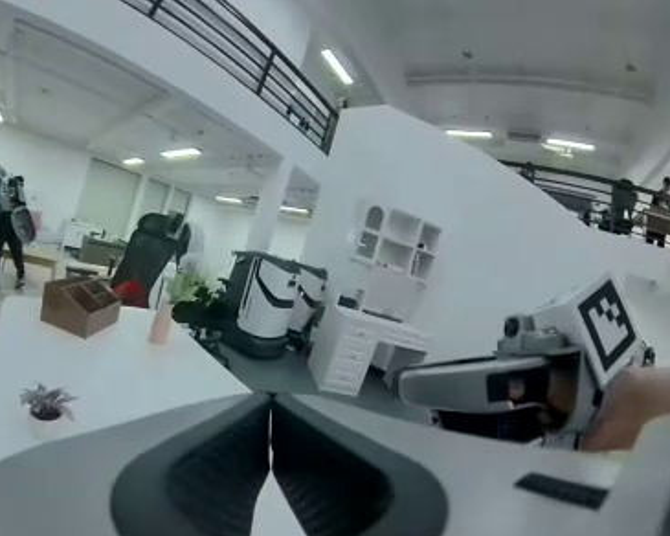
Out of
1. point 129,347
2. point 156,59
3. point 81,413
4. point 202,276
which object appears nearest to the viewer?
point 81,413

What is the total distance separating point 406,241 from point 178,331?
260.6 centimetres

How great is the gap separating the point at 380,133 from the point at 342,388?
10.605 ft

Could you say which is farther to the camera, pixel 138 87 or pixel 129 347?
pixel 138 87

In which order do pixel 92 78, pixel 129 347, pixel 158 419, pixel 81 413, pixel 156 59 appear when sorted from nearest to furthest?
1. pixel 158 419
2. pixel 81 413
3. pixel 129 347
4. pixel 156 59
5. pixel 92 78

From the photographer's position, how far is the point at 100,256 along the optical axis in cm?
343.3

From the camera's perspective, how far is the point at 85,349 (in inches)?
19.44

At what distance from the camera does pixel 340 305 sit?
3.029m

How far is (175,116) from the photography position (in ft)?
9.722

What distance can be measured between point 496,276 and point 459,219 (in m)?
0.772

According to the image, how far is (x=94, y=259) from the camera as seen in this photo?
11.189ft

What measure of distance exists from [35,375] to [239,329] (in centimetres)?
240.1

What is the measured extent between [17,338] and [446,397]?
82.7cm

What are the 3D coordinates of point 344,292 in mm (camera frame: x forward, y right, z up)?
(3303, 113, -292)

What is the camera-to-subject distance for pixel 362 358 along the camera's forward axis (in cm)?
266.1

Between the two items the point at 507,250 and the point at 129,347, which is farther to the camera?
the point at 507,250

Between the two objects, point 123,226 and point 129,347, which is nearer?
point 129,347

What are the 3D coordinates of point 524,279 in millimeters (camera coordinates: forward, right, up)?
(3107, 2230, -142)

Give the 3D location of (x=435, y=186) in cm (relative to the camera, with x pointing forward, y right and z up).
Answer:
(334.6, 125.0, 97.9)

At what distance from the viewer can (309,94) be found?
389.0 centimetres

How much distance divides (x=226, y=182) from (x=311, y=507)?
5182 millimetres

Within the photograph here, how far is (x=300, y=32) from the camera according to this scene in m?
3.380

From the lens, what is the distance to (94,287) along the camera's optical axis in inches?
26.17
